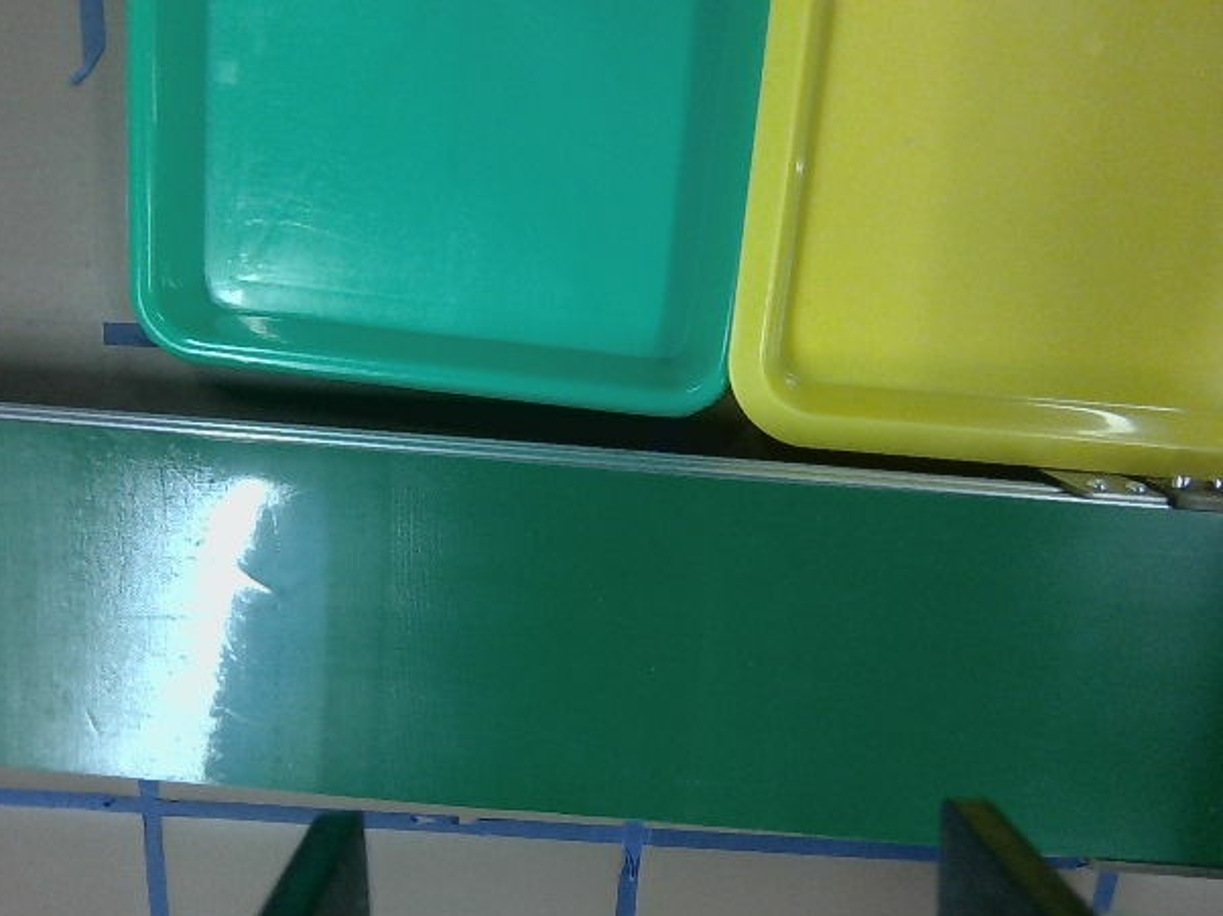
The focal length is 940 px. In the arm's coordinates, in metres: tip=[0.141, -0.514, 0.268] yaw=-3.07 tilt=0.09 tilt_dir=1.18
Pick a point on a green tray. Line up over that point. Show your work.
Green tray: pixel (462, 198)
Spot straight below the gripper: (631, 537)
Gap right in the image ≈ -0.068 m
Gap up in the image ≈ 0.131 m
Image right, in the arm's axes = (cos(yaw), sin(yaw)) = (cos(-3.07), sin(-3.07)) = (-0.997, -0.072)
Image up, in the arm's axes = (-sin(yaw), cos(yaw)) = (0.072, -0.997)
Move = gap right × image right + gap up × image up = -0.068 × (-0.997, -0.072) + 0.131 × (0.072, -0.997) = (0.077, -0.126) m
Target = tip + move = (0.141, -0.514) + (0.077, -0.126) = (0.218, -0.640) m
Length of the move = √(0.077² + (-0.126)²) = 0.148 m
Lined up before moving (within 0.02 m)? 0.148 ≥ 0.02, so no
